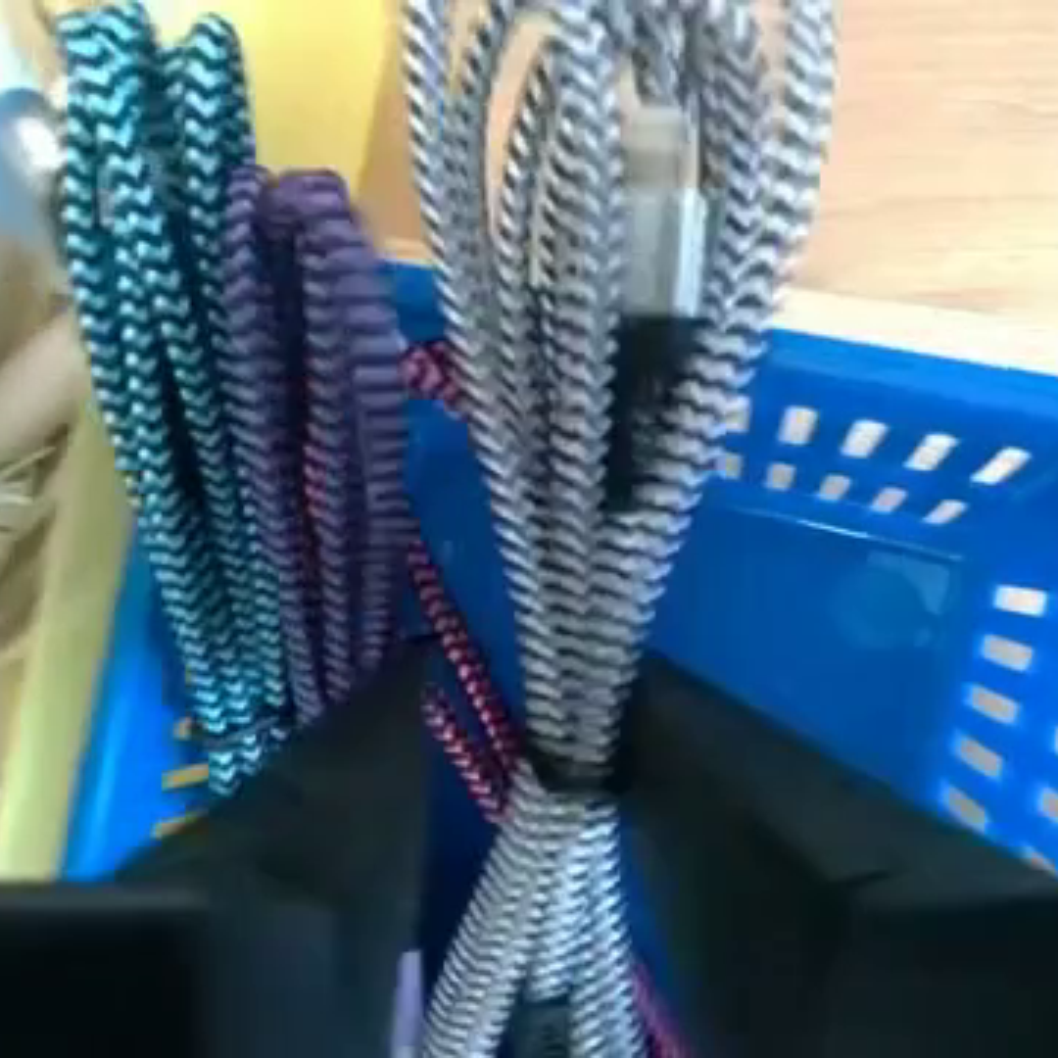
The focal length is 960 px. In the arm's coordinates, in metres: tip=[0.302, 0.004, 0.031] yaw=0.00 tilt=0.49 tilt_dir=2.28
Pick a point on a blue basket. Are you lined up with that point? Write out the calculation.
Blue basket: pixel (1033, 589)
Where the gripper would land: (597, 641)
Gap right in the image ≈ 0.059 m
Gap up in the image ≈ 0.011 m
Image right, in the arm's axes = (cos(yaw), sin(yaw)) = (cos(0.00), sin(0.00)) = (1.000, 0.000)
Image up, in the arm's axes = (-sin(yaw), cos(yaw)) = (0.000, 1.000)
Move = gap right × image right + gap up × image up = 0.059 × (1.000, 0.000) + 0.011 × (0.000, 1.000) = (0.059, 0.011) m
Target = tip + move = (0.302, 0.004) + (0.059, 0.011) = (0.361, 0.015) m
Length of the move = √(0.059² + 0.011²) = 0.060 m
Lined up (within 0.02 m)? 0.060 ≥ 0.02, so no
